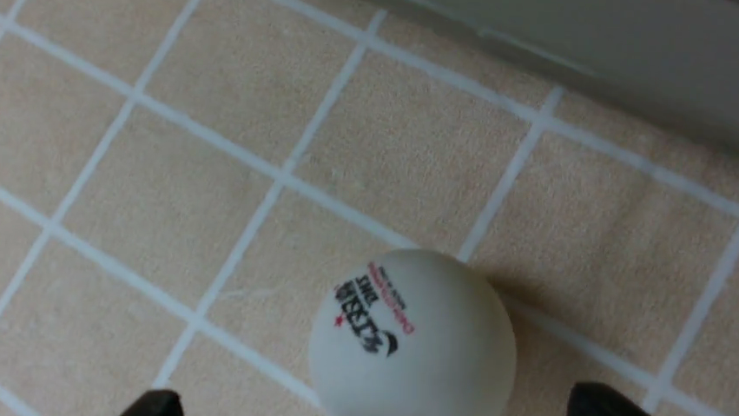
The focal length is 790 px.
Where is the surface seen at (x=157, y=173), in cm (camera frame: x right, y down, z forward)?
(-5.2, -0.9, 19.4)

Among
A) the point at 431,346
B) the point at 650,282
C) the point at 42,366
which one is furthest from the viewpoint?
the point at 42,366

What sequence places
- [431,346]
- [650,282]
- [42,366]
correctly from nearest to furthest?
1. [431,346]
2. [650,282]
3. [42,366]

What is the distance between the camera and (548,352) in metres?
0.164

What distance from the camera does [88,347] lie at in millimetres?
186

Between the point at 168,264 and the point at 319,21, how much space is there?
7.0cm

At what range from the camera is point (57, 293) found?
7.51 inches

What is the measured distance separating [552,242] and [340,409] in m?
0.061

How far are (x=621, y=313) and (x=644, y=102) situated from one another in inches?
1.79

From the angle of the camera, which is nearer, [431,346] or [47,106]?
[431,346]

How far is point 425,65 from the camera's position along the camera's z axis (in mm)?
187

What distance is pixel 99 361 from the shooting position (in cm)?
18.4

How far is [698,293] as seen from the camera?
16.2 cm

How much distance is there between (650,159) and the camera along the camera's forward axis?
17.1 centimetres

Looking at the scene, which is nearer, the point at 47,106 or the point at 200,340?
the point at 200,340

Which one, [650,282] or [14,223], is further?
[14,223]

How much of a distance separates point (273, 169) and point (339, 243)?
0.97 inches

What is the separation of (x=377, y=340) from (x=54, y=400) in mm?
94

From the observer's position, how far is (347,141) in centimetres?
18.6

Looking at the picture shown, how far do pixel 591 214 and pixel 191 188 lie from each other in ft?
0.306

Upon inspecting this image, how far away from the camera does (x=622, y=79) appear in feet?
0.570

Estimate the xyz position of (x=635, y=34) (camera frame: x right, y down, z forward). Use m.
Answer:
(0.058, -0.038, 0.176)

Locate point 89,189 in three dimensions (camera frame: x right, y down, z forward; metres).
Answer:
(-0.070, -0.005, 0.196)
